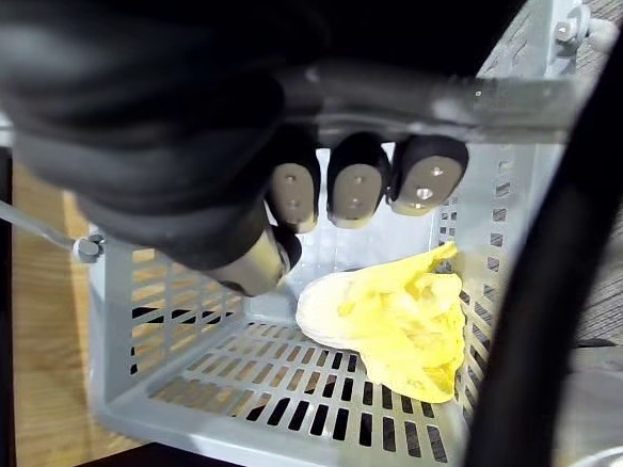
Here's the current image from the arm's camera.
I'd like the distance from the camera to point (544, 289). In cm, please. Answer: Around 8.3 centimetres.
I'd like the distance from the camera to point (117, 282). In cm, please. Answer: Around 24.0 centimetres.
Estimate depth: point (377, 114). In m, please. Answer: Around 0.073 metres.
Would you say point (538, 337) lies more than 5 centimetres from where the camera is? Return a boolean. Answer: True
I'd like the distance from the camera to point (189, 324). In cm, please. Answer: Around 29.8 centimetres.
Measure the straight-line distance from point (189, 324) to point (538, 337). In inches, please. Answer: Around 11.0 inches.
